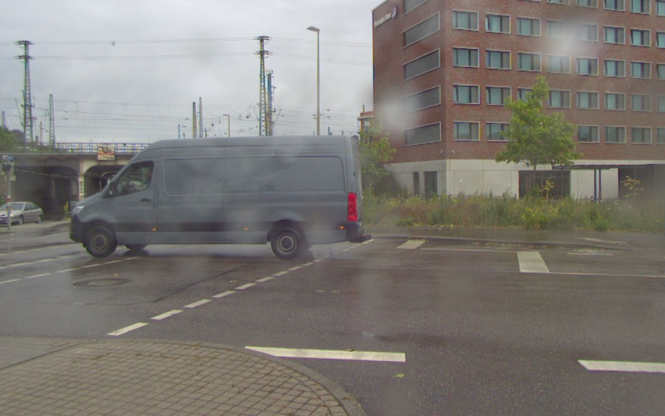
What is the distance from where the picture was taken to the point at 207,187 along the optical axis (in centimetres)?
1220

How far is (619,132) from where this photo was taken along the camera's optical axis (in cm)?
5280

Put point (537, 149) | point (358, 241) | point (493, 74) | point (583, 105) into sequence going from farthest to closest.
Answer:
point (583, 105) → point (493, 74) → point (537, 149) → point (358, 241)

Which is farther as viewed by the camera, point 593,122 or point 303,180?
point 593,122

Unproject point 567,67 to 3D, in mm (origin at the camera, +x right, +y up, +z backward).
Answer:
(21397, 12303, -50277)

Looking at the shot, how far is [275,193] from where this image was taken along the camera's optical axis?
12.0 m

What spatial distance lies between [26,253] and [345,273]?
6.64m

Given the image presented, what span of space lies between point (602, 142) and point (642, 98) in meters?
6.70

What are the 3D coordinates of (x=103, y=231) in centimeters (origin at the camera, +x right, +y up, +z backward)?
(-515, -49, -1248)

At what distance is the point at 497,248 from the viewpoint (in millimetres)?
19468

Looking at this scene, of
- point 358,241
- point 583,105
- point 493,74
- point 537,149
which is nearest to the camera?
point 358,241

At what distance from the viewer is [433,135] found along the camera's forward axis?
157 ft

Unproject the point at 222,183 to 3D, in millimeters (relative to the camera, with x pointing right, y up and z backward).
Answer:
(-2425, 521, -12122)

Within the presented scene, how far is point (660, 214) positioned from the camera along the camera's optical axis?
16795 millimetres

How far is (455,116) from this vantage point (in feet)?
154

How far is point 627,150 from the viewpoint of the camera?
5319cm

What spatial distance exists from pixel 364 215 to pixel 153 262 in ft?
15.7

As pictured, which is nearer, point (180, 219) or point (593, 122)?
point (180, 219)

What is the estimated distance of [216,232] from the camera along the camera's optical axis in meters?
12.3

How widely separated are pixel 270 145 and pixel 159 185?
264cm

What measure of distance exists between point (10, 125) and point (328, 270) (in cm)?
5100

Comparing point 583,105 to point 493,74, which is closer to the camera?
point 493,74

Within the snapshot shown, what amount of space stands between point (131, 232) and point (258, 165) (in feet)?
10.8
